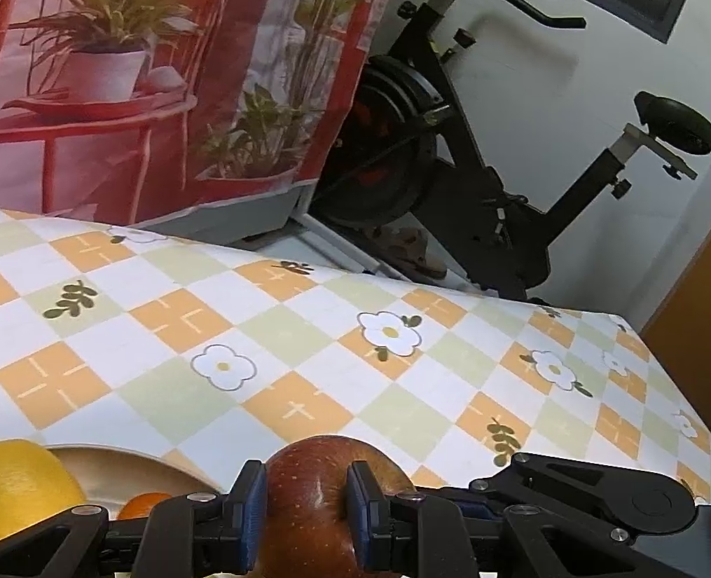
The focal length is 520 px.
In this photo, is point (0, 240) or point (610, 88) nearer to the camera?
point (0, 240)

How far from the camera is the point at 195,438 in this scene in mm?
279

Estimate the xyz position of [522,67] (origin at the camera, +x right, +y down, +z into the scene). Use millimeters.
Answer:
(491, -646, 1371)

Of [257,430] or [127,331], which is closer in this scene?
[257,430]

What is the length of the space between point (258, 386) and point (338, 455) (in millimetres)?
173

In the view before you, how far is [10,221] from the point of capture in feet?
1.243

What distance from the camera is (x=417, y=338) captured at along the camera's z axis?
0.444 metres

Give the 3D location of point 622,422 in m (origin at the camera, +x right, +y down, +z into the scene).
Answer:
(0.267, 0.123, 0.458)

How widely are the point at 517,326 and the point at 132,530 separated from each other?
49.4 centimetres

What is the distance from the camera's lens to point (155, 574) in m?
0.066

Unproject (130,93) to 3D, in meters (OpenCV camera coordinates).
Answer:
(-0.347, -0.322, 0.741)

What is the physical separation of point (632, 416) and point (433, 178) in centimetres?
98.5

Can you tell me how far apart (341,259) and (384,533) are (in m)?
1.343

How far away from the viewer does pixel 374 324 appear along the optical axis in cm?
43.7

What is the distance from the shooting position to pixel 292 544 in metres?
0.147

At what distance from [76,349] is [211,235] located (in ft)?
2.947

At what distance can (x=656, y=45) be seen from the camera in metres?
1.148

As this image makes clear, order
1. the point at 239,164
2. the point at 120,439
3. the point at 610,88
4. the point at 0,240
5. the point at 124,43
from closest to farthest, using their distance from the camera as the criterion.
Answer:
1. the point at 120,439
2. the point at 0,240
3. the point at 124,43
4. the point at 239,164
5. the point at 610,88

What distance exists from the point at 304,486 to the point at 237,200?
106.7 cm

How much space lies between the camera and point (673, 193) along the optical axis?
1.250m

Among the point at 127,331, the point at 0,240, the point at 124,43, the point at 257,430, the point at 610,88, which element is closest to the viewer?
the point at 257,430

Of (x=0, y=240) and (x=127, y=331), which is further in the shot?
(x=0, y=240)

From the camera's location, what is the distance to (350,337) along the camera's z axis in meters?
0.410
